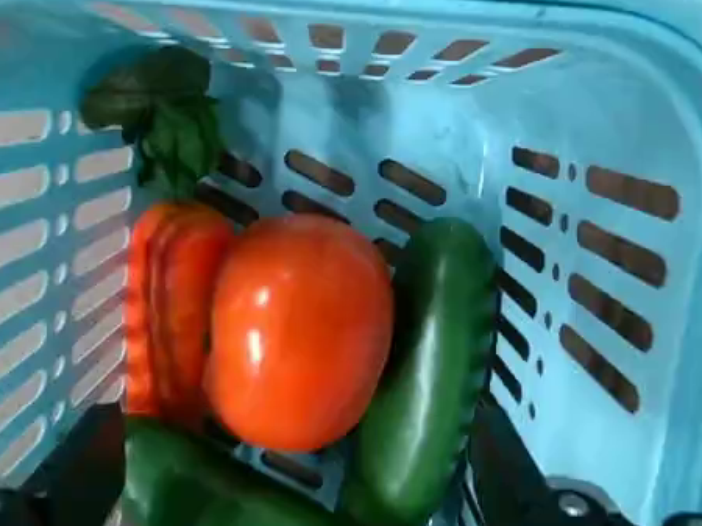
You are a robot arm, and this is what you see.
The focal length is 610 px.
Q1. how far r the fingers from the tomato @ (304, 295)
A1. 5.8 cm

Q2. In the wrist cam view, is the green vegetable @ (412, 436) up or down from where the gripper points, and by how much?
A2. 4.9 cm down

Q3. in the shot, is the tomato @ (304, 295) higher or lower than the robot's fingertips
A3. higher

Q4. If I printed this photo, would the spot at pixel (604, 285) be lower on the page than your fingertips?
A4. no

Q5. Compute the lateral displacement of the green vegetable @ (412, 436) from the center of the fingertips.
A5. 3.9 cm to the right

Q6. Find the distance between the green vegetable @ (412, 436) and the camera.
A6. 24.1 cm

